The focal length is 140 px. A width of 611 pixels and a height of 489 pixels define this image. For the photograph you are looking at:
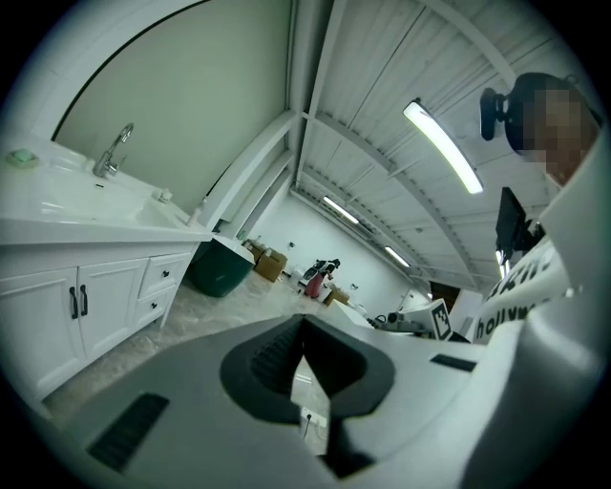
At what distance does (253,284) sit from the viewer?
251.7 centimetres

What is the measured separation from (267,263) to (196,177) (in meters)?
2.391

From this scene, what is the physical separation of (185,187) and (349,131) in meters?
2.233

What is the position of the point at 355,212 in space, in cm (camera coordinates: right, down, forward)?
(143.2, -91.6, 380.4)

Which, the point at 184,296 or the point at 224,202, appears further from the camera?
the point at 224,202

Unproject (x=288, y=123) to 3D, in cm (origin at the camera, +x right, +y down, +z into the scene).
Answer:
(-21.1, -171.9, 166.8)

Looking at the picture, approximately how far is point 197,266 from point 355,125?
270.9 cm

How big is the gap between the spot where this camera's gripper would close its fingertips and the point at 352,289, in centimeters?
491.7

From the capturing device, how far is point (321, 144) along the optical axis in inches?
95.49

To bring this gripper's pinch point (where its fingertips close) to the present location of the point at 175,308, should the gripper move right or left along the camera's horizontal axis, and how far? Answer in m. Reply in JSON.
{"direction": "left", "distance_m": 1.091}

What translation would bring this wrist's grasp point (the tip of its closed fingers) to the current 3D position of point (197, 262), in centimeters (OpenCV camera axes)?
(-109.0, 11.5, 115.7)

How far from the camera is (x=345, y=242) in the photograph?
14.946 feet

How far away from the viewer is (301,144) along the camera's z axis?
2554 mm

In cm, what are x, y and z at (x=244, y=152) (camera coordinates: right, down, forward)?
(-73.2, -116.2, 153.8)

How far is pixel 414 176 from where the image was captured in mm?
1778

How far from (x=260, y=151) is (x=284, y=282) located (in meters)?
3.239

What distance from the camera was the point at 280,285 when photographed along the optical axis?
3458 mm

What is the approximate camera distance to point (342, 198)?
3468 mm

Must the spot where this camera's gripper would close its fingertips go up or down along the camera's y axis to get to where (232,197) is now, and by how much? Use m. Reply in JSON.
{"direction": "up", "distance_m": 0.673}

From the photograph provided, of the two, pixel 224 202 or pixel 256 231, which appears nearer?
pixel 224 202

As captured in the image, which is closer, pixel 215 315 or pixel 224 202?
pixel 215 315

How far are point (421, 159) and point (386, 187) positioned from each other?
117.0 centimetres

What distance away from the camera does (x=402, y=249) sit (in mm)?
3709

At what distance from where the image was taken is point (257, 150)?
61.79 inches

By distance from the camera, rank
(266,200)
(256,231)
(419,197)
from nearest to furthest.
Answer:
(419,197) → (266,200) → (256,231)

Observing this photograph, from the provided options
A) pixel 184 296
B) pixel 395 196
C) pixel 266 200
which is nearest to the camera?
pixel 184 296

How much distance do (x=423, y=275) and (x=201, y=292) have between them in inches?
236.33
